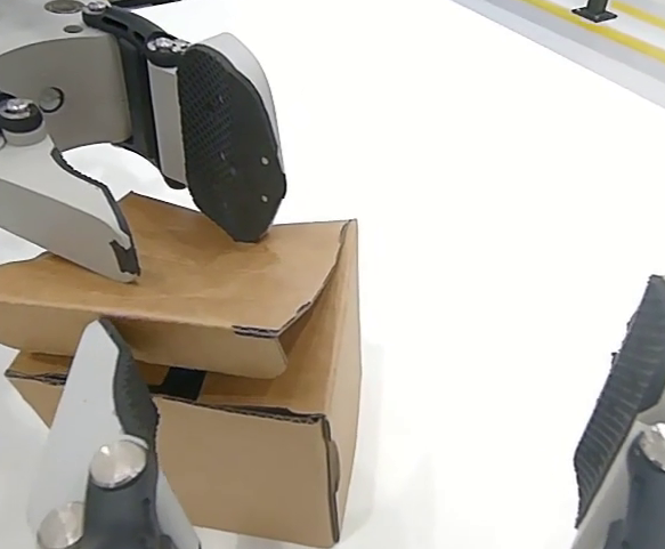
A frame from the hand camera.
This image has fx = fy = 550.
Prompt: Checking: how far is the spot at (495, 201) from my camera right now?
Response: That's 12.5 inches.

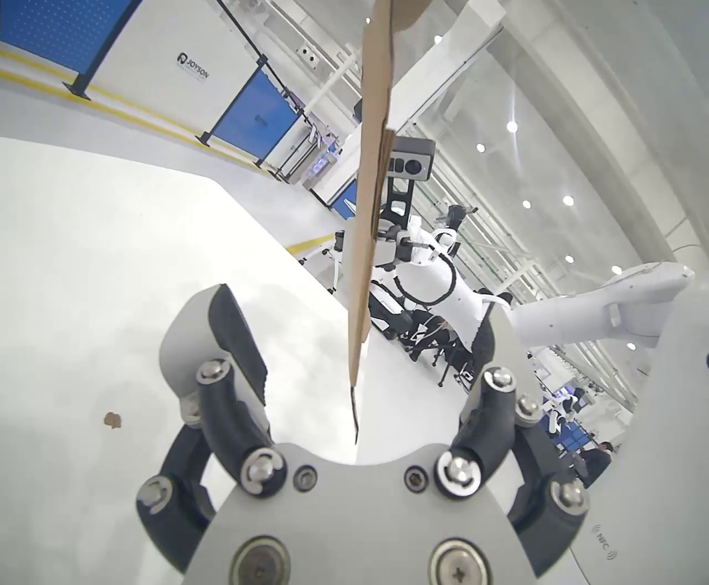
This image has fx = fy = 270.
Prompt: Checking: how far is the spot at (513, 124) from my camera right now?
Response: That's 162.1 inches.

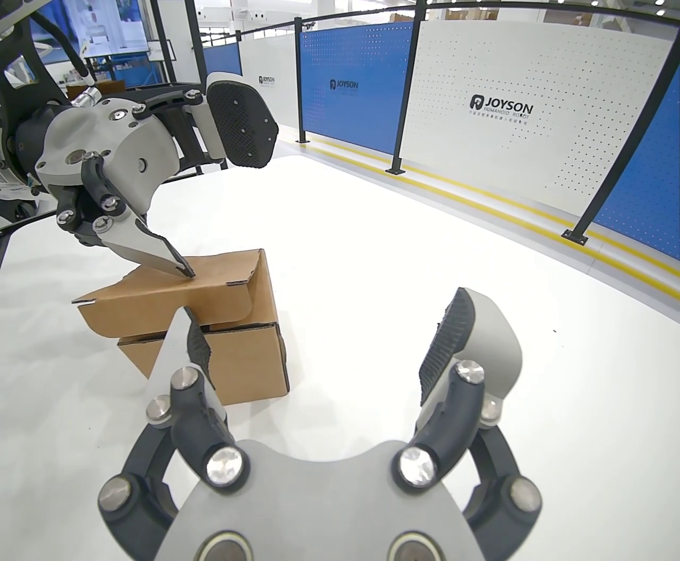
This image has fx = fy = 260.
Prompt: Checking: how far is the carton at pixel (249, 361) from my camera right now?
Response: That's 6.5 inches.

